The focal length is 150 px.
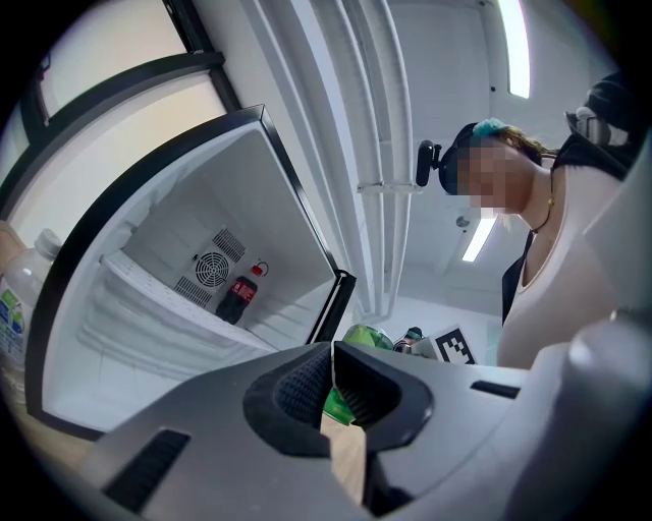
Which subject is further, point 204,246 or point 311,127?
point 311,127

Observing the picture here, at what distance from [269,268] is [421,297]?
313.9 centimetres

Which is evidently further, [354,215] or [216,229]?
[354,215]

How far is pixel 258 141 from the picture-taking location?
0.17 metres

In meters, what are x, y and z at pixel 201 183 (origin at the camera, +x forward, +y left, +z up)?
(0.252, 0.270, 0.169)

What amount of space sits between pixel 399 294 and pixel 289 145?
121.62 inches

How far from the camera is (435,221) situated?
2155 mm

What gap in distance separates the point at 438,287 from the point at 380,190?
282.4 centimetres

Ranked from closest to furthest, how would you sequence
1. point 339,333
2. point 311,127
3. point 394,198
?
point 311,127 → point 394,198 → point 339,333

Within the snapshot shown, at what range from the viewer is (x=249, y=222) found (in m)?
0.34

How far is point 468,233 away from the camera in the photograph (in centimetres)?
199.7

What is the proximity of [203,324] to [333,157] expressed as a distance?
1113 mm

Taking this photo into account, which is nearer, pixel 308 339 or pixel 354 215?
pixel 308 339

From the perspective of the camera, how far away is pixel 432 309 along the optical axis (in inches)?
99.38

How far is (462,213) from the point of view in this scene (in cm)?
181.9

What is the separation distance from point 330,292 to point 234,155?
359mm

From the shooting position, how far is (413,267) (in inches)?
125.36

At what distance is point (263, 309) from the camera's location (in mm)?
409

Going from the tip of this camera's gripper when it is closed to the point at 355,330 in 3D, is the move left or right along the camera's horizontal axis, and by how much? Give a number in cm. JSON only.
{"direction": "right", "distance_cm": 2.7}

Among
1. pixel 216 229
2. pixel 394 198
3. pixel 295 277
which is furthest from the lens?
pixel 394 198

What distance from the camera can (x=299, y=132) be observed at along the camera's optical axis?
2.195 feet

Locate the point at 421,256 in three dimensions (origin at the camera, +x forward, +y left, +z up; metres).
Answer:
(2.862, -1.911, 0.112)

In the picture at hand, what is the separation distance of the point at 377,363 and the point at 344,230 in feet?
4.54

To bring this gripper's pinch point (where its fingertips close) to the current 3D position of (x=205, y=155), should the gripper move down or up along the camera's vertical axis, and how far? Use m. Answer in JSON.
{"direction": "up", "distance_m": 0.175}

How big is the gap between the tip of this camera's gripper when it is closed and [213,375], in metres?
0.09

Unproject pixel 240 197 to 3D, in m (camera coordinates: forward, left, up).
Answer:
(0.275, 0.177, 0.132)

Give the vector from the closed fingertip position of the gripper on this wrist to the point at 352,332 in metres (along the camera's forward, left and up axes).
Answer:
(0.075, -0.024, -0.036)
